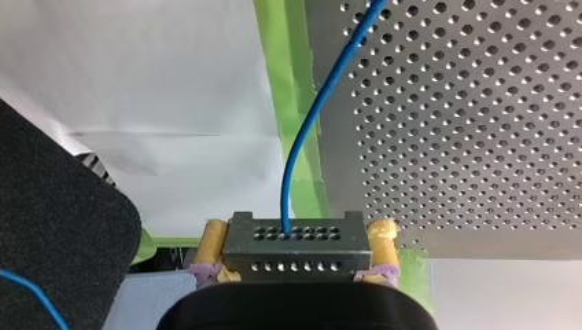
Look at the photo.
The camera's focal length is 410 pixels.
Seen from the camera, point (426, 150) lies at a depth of 0.41 metres.
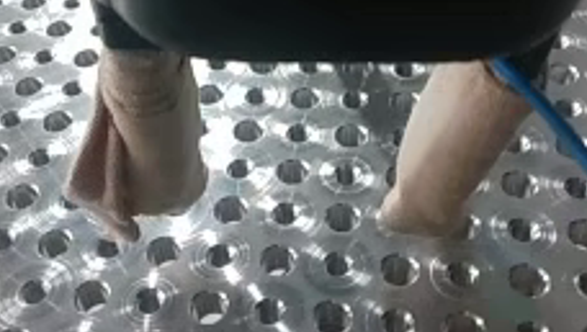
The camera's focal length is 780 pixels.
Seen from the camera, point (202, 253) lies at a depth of 0.19 metres.
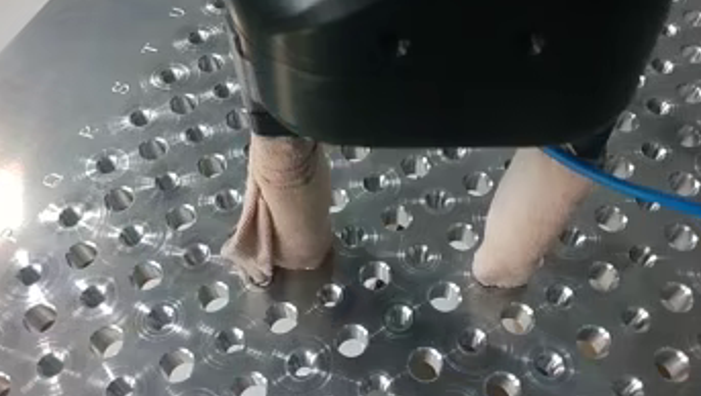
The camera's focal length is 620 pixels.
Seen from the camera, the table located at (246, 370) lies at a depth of 0.16 metres.
